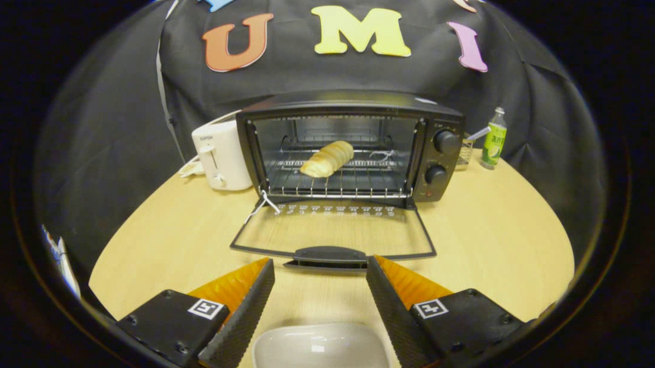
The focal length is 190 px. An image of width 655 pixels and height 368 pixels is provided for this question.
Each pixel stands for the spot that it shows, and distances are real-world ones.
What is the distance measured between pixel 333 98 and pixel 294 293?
0.315 meters

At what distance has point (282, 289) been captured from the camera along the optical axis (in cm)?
19.7

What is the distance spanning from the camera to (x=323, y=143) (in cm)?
47.1

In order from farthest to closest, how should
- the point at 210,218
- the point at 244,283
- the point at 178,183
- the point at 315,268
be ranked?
the point at 178,183 > the point at 210,218 > the point at 315,268 > the point at 244,283

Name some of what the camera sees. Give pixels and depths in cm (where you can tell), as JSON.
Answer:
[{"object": "white toaster", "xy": [222, 156], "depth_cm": 32.4}, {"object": "small glass holder", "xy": [464, 150]}, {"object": "bread roll", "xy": [326, 159], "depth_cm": 29.7}, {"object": "toaster oven", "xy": [353, 148]}, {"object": "green bottle", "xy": [495, 139]}, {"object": "empty white dish", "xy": [320, 359]}]

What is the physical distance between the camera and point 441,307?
0.057 m

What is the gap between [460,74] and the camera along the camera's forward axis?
1.543 feet

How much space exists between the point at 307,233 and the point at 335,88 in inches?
21.67

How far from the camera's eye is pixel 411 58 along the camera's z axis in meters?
0.483

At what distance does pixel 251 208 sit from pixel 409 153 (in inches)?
11.80

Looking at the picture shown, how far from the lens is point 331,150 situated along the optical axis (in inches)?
12.16

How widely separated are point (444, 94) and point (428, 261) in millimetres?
676

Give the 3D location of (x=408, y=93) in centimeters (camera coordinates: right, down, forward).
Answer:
(28.8, -36.8, 55.8)

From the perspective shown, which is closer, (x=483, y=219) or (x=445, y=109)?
(x=445, y=109)

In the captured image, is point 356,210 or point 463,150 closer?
point 356,210

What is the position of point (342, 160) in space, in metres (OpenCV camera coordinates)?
(0.026, -0.045, 0.319)

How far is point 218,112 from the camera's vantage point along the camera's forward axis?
62.8 cm

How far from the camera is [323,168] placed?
29.1 cm
